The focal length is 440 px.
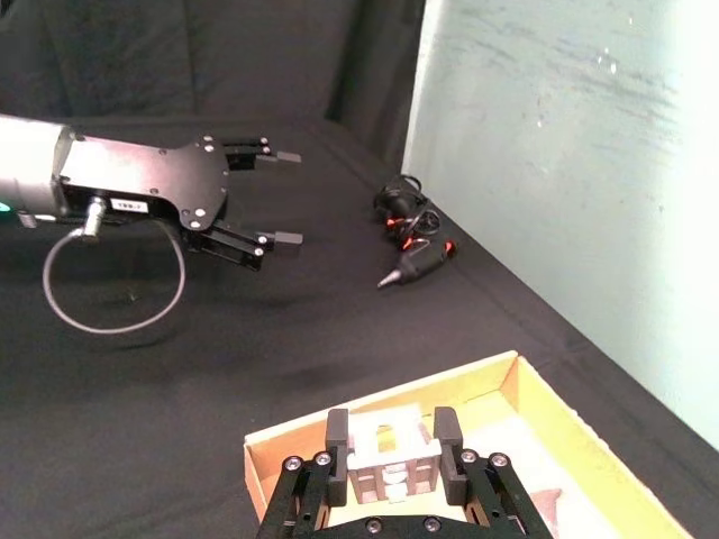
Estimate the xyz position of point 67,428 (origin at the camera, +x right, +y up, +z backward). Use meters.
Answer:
(-0.174, -0.095, -0.263)

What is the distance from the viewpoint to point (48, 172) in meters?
0.252

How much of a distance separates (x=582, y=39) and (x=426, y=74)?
0.388 metres

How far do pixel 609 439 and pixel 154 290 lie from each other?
1.229ft

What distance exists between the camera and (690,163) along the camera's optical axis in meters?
0.558

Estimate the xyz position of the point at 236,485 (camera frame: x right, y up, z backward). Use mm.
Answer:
(-70, -124, -254)

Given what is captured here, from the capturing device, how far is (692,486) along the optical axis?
306 mm

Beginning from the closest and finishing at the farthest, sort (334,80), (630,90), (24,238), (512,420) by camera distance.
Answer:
(512,420) → (24,238) → (630,90) → (334,80)

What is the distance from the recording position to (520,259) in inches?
32.93

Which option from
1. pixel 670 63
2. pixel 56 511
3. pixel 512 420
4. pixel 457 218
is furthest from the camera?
pixel 457 218

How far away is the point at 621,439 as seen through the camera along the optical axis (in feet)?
1.076

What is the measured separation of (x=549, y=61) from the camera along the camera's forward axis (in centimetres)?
71.2

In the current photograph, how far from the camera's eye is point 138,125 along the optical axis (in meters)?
0.680

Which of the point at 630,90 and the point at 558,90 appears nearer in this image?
the point at 630,90

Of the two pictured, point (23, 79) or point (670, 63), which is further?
point (23, 79)

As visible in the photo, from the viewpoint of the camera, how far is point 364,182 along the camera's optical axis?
600mm

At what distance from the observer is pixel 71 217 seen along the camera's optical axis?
28.5cm

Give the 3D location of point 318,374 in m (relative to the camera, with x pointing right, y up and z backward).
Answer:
(-0.030, -0.078, -0.330)

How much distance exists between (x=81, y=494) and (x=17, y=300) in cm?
17.7

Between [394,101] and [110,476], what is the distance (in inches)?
34.61

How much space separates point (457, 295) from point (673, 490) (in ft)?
0.719

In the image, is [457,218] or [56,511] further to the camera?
[457,218]

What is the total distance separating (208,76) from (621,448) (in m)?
0.755
